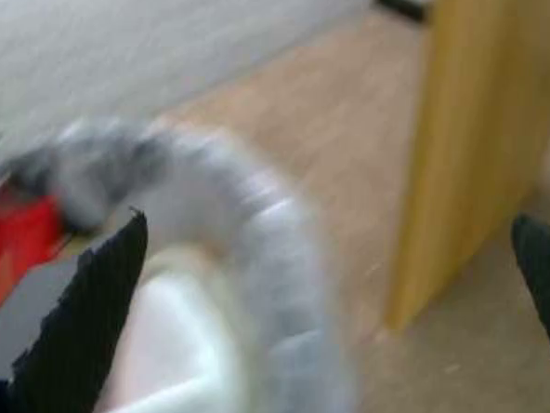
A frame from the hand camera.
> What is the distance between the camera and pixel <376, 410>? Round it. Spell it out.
Fifty-three centimetres
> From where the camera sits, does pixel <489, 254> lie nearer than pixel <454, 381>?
Nope
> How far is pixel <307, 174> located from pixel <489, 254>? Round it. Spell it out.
Thirty-three centimetres
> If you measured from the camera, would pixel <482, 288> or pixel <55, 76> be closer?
Pixel <482, 288>
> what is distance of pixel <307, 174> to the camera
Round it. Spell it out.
Eighty-five centimetres
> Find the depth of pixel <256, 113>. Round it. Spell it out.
Ninety-seven centimetres
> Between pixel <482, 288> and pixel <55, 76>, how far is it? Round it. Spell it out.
One hundred centimetres
